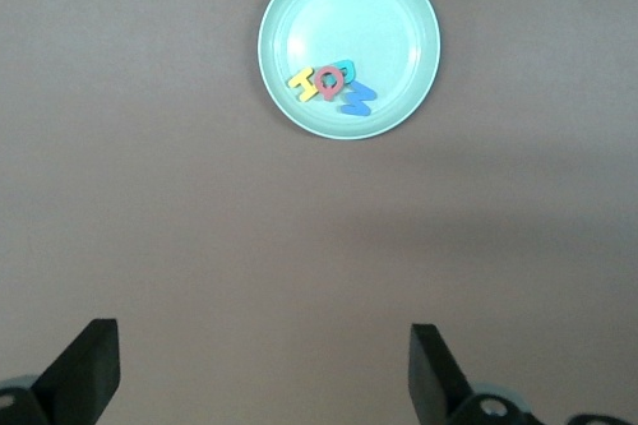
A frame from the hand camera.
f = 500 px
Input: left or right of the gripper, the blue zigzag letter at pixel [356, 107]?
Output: Right.
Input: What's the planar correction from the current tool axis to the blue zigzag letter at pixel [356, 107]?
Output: 0.079 m to the right; 0.088 m up.
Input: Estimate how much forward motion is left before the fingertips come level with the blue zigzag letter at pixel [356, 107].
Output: 0.416 m.
